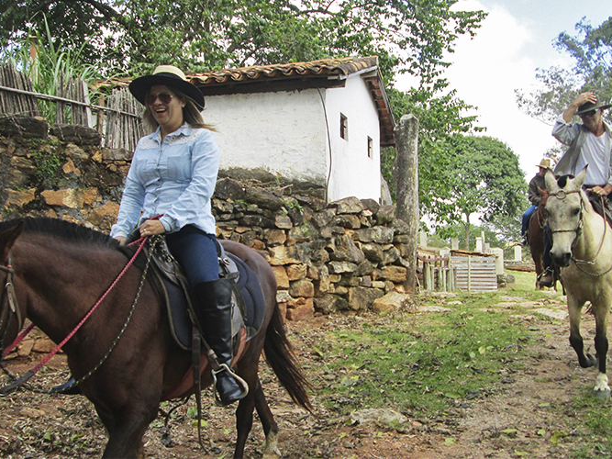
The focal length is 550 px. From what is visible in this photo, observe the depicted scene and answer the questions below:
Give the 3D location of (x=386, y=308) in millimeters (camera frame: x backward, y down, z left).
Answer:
(-10014, 1444, -1469)

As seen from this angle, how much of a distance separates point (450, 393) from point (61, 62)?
6.22m

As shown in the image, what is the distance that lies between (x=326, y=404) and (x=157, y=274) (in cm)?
279

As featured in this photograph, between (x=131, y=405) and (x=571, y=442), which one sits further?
(x=571, y=442)

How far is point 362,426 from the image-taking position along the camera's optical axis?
177 inches

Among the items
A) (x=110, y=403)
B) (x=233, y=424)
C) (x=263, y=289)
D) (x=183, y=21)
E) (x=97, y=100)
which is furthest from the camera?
(x=183, y=21)

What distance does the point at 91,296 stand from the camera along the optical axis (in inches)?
101

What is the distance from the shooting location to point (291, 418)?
15.8ft

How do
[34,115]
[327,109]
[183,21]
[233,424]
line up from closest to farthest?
[233,424], [34,115], [327,109], [183,21]

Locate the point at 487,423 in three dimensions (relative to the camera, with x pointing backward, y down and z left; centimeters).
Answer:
(-451, 159, -149)

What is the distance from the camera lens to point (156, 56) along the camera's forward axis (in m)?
13.0

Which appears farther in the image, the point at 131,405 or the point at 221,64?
the point at 221,64

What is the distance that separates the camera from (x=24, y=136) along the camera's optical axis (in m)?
5.61

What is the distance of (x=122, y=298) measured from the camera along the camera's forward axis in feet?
8.86

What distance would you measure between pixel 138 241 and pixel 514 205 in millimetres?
41256

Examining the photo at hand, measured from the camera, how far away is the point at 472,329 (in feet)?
27.9

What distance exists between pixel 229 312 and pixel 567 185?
370 centimetres

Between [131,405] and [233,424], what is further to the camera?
[233,424]

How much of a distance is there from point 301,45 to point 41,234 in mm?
14227

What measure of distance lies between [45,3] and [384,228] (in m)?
11.7

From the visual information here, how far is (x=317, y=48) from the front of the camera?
16.0 metres

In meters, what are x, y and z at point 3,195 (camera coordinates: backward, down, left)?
(-5.38, -0.33, 2.96)

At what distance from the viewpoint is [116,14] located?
15559 millimetres
